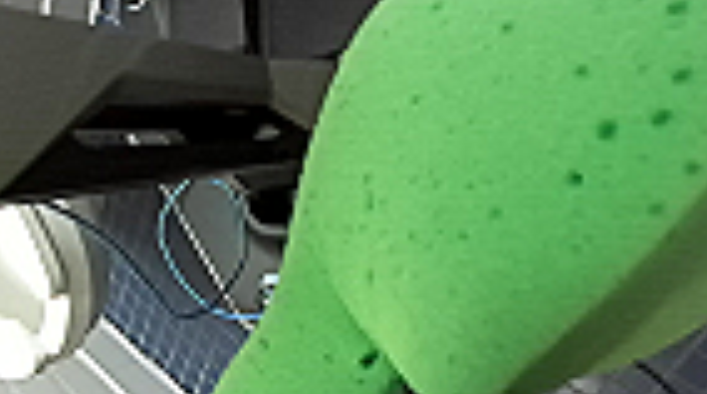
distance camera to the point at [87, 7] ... 1.094 metres
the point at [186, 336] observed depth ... 1.033 metres
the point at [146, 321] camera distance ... 1.090 metres
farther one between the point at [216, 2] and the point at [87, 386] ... the point at [87, 386]
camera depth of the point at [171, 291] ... 1.033 metres
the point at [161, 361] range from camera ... 1.087 metres
